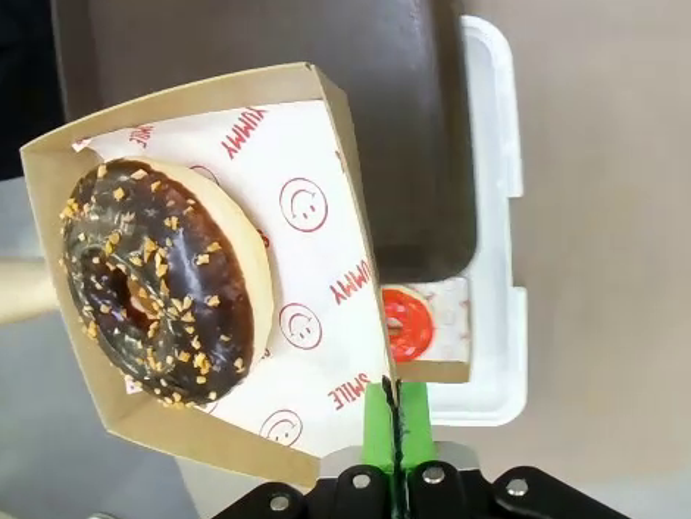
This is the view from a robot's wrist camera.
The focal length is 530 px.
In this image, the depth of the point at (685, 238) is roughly 19 inches.
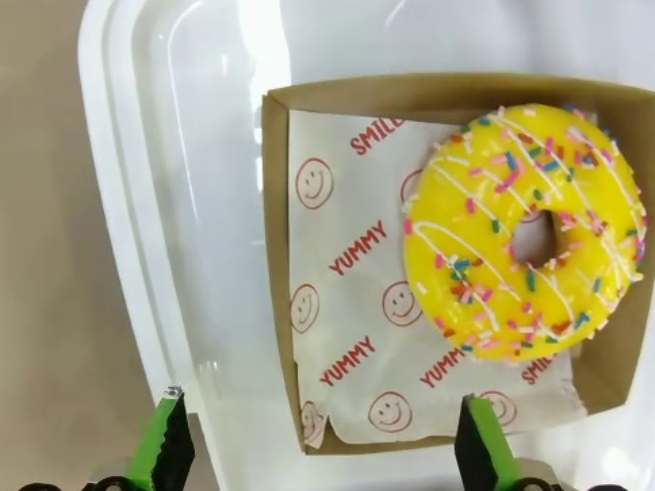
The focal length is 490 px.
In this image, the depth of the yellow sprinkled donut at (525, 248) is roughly 7 inches.
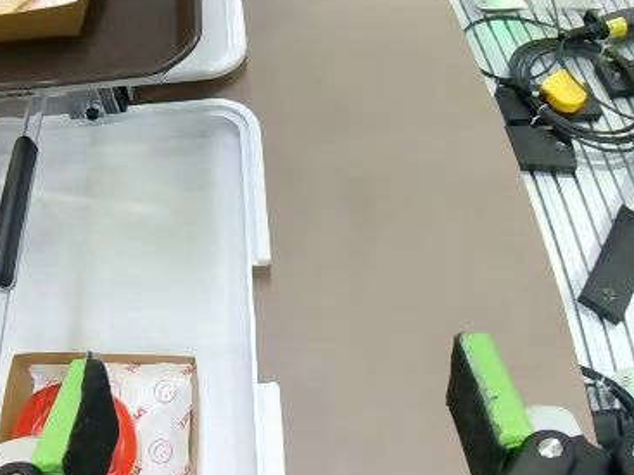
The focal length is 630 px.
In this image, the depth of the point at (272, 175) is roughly 22 inches.
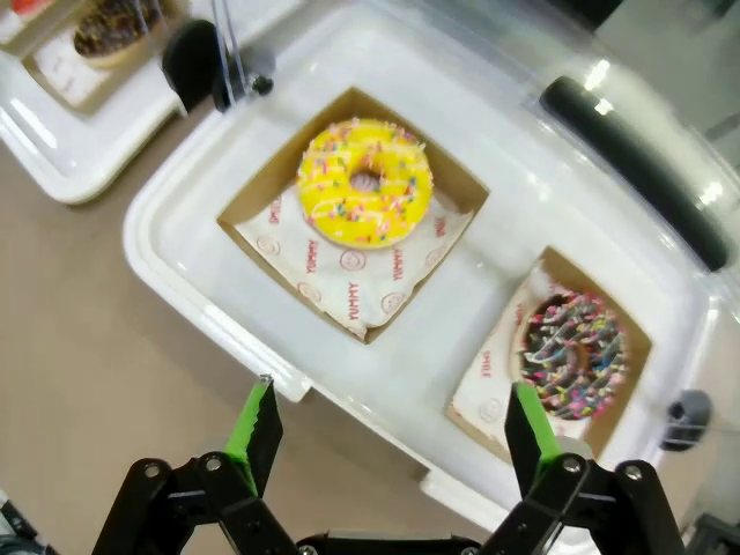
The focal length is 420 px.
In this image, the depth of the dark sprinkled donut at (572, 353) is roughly 11 inches.
